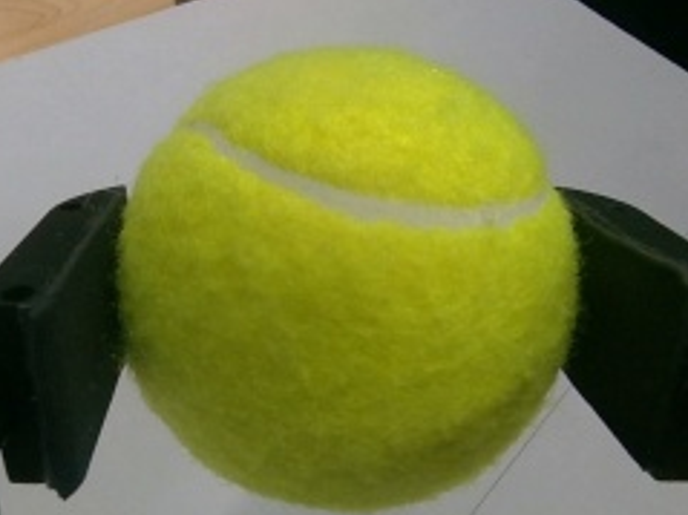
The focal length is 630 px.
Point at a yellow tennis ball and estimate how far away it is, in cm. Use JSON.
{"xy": [346, 277], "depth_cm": 7.7}
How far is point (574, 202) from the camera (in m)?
0.10
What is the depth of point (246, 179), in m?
0.08
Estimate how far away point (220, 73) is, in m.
0.34
